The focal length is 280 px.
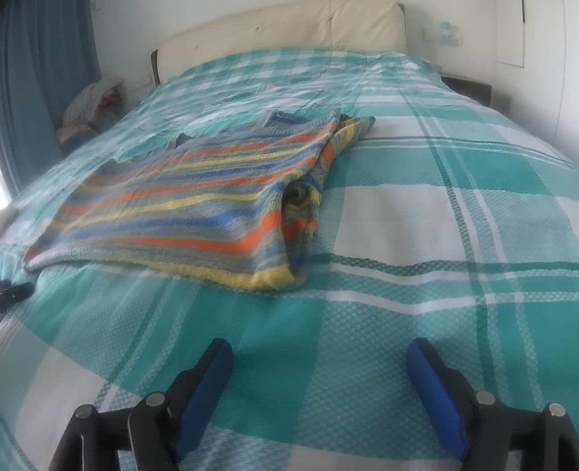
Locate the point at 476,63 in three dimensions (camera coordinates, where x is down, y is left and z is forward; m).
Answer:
(-1.145, -1.106, 1.172)

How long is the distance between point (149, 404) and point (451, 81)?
5.127ft

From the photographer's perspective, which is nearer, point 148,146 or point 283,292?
point 283,292

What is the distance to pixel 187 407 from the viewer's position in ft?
0.209

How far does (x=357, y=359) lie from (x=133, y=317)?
11.8 centimetres

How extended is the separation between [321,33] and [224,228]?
5.094 feet

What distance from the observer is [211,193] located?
21.4 centimetres

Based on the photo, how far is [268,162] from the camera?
242 mm

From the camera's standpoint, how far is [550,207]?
0.422 ft

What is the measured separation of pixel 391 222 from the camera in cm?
15.0

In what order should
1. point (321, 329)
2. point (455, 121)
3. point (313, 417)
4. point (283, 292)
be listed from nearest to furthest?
point (313, 417)
point (321, 329)
point (283, 292)
point (455, 121)

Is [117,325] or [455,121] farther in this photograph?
[455,121]

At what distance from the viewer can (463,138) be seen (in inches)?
8.89

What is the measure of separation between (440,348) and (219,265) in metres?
0.114

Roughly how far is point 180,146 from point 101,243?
0.222 metres

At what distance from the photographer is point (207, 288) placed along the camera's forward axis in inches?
5.44

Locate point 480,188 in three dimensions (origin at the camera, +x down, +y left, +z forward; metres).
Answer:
(-0.038, -0.134, 0.160)

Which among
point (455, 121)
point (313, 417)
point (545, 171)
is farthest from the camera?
point (455, 121)

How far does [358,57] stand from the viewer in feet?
3.650

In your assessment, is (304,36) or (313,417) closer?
(313,417)

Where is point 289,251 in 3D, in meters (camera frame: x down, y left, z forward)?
(0.008, 0.000, 0.141)

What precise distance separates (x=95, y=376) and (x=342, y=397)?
11.9 cm

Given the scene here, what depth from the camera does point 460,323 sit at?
9.2cm
